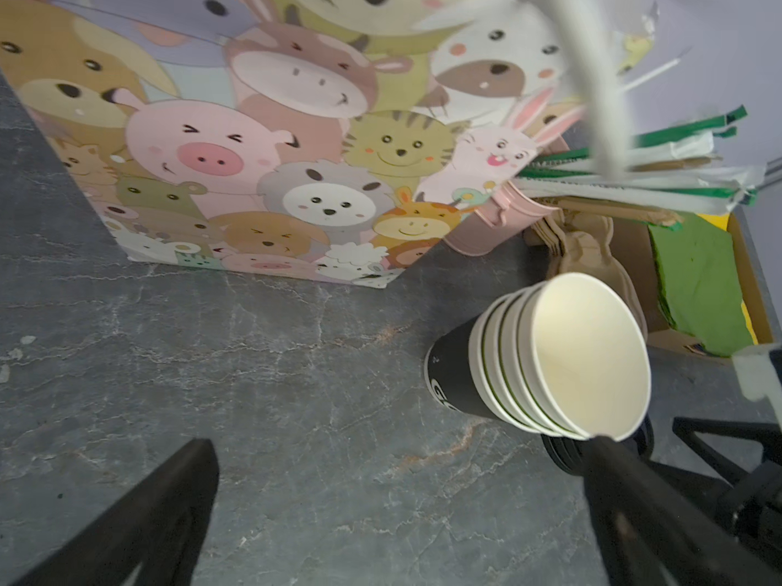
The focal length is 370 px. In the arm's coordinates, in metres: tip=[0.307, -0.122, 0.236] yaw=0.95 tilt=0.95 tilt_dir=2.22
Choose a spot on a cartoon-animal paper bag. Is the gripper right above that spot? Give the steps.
Cartoon-animal paper bag: pixel (281, 91)
Spot straight below the gripper: (276, 443)
Offset right in the picture ≈ -0.039 m
Offset up in the picture ≈ 0.116 m
Picture right, in the arm's axes = (cos(yaw), sin(yaw)) = (cos(0.95), sin(0.95)) = (0.582, 0.813)
Picture up, in the arm's axes = (-sin(yaw), cos(yaw)) = (-0.813, 0.582)
Move = offset right × picture right + offset up × picture up = -0.039 × (0.582, 0.813) + 0.116 × (-0.813, 0.582) = (-0.117, 0.036) m
Goal = tip + move = (0.307, -0.122) + (-0.117, 0.036) = (0.190, -0.086) m
Distance to move = √((-0.117)² + 0.036²) = 0.122 m
Lined up (within 0.02 m)? 0.122 ≥ 0.02, so no
